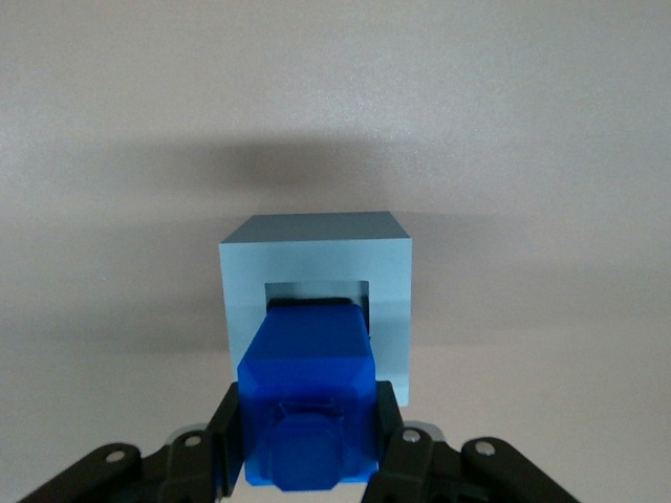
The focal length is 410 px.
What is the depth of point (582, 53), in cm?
24.3
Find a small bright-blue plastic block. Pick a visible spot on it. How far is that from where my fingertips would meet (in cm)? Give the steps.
Where the fingertips would meet: at (314, 390), depth ≈ 15.5 cm
Small bright-blue plastic block: at (308, 403), depth ≈ 13.2 cm
Forward = object depth − fingertip depth = 13.2 − 15.5 = -2.3 cm
Right of the fingertips ≈ -0.1 cm
Down from the fingertips ≈ -0.4 cm
Straight-line distance = √(forward² + right² + down²) = √((-2.3)² + (-0.1)² + (-0.4)²) = 2.3 cm
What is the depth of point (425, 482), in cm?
8.5
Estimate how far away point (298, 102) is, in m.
0.248
